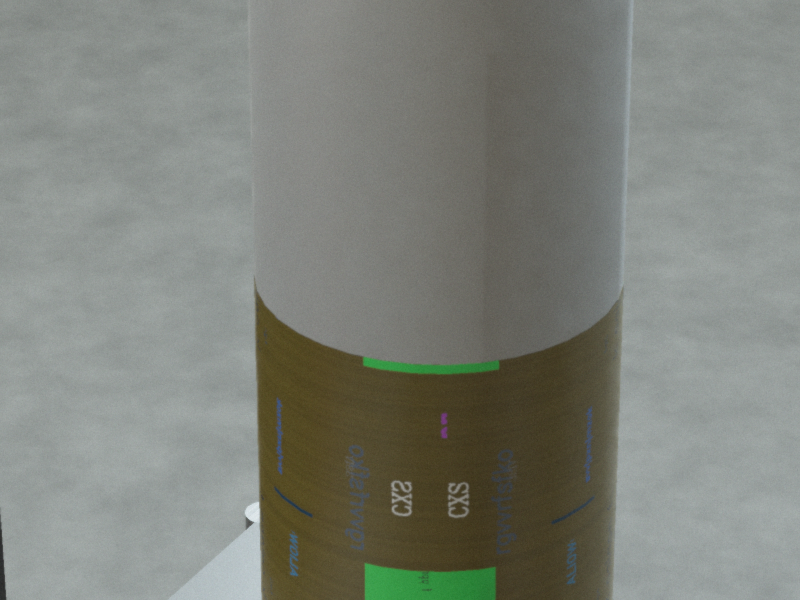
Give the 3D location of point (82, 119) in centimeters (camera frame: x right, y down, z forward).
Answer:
(-32.3, -18.4, 355.5)

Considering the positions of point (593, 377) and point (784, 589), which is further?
point (784, 589)

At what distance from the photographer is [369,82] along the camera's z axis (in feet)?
2.501

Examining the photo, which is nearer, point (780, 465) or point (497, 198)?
point (497, 198)

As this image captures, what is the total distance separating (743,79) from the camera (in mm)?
3637

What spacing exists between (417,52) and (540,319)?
0.247 feet

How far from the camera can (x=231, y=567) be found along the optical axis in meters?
1.000

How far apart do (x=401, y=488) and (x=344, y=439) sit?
1.7 cm

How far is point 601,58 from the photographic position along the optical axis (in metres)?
0.776

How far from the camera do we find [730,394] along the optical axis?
3080 millimetres

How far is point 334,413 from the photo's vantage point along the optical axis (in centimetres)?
80.9

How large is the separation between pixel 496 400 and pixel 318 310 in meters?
0.046

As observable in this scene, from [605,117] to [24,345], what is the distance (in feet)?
7.882

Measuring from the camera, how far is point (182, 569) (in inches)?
111.76

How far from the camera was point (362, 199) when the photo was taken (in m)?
0.777

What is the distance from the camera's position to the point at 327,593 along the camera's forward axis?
83.5 centimetres

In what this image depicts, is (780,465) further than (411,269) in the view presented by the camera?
Yes

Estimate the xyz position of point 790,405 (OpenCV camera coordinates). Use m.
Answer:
(0.342, 0.093, 3.064)

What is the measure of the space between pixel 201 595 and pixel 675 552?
1.898 m

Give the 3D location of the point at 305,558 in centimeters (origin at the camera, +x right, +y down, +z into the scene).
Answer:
(-2.3, 6.2, 83.6)

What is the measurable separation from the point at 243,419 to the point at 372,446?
224.0cm
